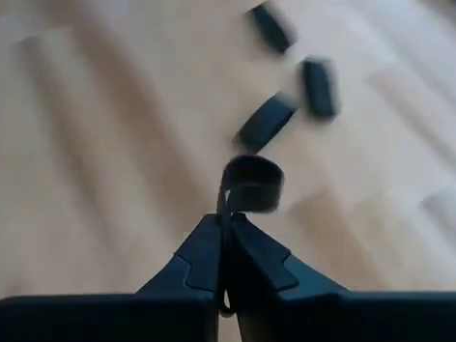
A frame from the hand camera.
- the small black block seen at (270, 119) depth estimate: 24 cm
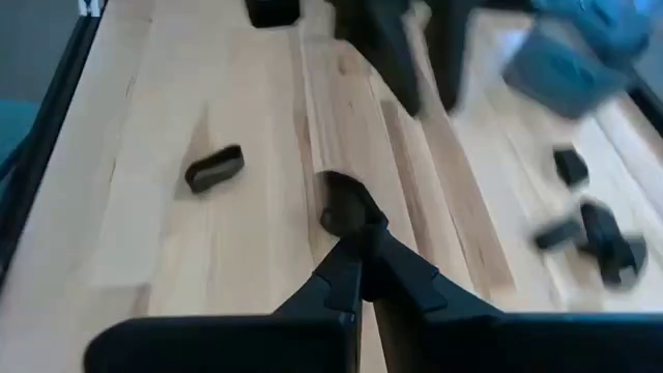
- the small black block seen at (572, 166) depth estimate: 38 cm
